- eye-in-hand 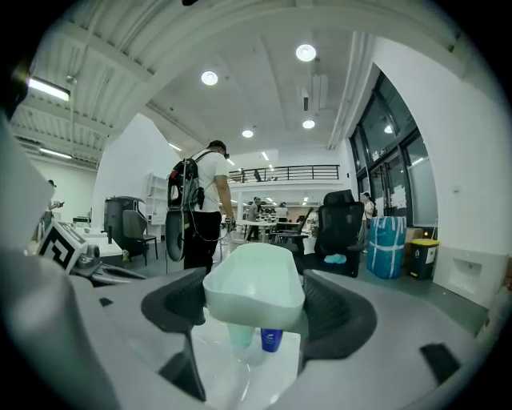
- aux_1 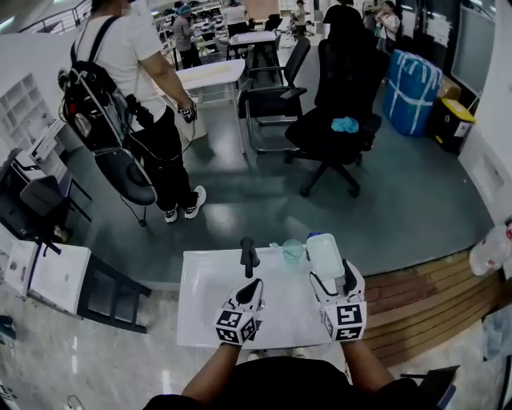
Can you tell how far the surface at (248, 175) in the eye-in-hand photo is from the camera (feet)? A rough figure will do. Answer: 21 feet
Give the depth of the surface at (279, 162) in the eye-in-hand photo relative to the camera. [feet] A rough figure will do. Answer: 19 feet
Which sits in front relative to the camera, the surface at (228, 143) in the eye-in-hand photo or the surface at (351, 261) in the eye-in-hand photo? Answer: the surface at (351, 261) in the eye-in-hand photo
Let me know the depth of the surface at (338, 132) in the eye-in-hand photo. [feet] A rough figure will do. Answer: 13 feet
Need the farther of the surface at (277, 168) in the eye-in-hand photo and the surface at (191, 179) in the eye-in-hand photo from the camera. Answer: the surface at (277, 168) in the eye-in-hand photo
